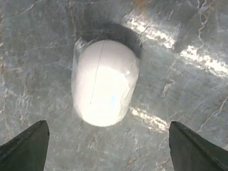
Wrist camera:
**The gripper tips — how far from the shut case near [105, 82]?
A) 2 in
B) 1 in**
B

